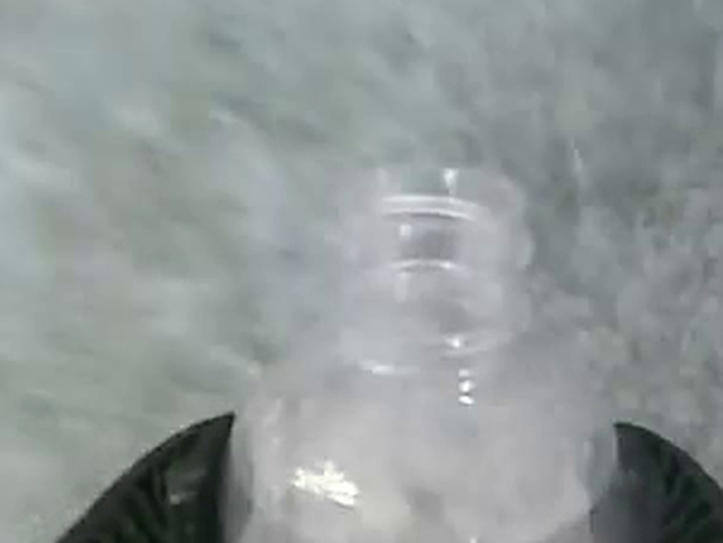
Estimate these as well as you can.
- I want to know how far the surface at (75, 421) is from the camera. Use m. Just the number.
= 0.165
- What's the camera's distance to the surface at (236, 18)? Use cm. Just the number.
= 14.3
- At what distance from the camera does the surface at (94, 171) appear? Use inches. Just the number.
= 5.9
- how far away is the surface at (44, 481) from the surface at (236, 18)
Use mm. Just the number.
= 76
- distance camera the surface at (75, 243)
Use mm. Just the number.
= 155
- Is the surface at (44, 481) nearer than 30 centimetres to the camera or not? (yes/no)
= yes
